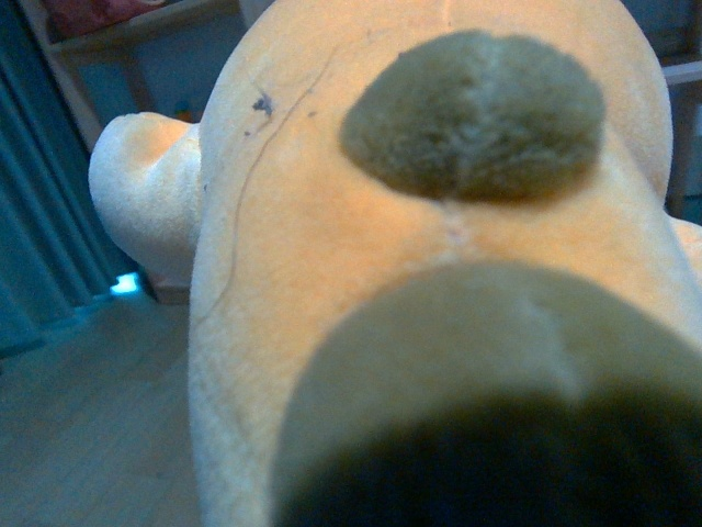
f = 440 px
[request] Given 100 mm, is pixel <301, 407> nearer the camera than that?
[reply] Yep
[request] So how far away from us is pixel <402, 318> in this picture (mm)?
[reply] 65 mm
[request] What is the distance between the camera and pixel <454, 283> (mm)?
[reply] 65 mm
[request] the camera and pixel <645, 399> more than 40 mm apart?
[reply] Yep
[request] What's the depth to pixel <464, 62> (mm)?
[reply] 71 mm
[request] Judge whether pixel <366, 402> lies more than 30 mm away from the camera.
[reply] Yep
